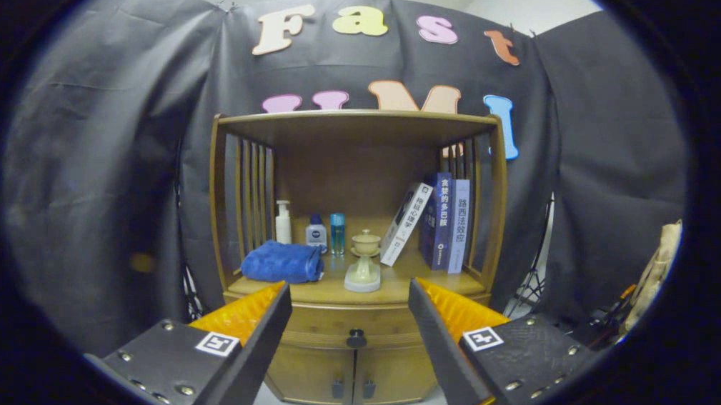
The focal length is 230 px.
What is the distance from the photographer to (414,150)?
729 mm

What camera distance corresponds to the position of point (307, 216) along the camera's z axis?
2.421ft

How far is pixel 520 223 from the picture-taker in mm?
862

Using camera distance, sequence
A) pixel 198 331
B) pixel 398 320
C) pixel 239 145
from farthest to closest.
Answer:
pixel 239 145 > pixel 398 320 > pixel 198 331

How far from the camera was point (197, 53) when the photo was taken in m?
0.563

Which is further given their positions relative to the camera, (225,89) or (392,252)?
(225,89)

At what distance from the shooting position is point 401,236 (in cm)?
57.8

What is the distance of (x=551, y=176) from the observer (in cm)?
85.4

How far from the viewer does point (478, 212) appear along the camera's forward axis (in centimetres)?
49.5

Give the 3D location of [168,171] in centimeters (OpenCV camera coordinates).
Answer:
(-66.5, -11.9, 60.2)

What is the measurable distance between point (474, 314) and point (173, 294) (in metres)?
0.946

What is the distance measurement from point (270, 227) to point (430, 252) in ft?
1.531

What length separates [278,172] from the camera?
725 millimetres

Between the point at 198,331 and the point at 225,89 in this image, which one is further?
the point at 225,89

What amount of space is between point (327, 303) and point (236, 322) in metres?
0.345

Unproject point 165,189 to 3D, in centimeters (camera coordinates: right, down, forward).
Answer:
(-67.4, -4.4, 60.1)

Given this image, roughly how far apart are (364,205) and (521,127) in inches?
31.71

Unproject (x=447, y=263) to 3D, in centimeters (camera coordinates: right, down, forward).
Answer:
(21.3, 17.0, 52.6)

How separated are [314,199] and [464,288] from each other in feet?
1.720

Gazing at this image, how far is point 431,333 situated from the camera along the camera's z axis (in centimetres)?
9.7

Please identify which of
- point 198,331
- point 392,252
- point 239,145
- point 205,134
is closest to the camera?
point 198,331

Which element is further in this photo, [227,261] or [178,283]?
[178,283]

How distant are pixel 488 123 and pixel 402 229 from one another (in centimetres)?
34.9
